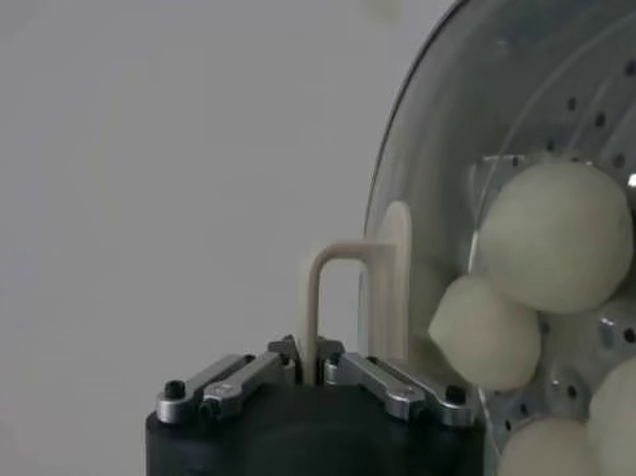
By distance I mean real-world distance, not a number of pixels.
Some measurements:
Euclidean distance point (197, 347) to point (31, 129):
0.321 meters
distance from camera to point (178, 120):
0.498 meters
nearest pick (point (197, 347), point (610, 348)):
point (610, 348)
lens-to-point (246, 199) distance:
0.512 meters
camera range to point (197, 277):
0.502 meters
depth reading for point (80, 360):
0.479 meters
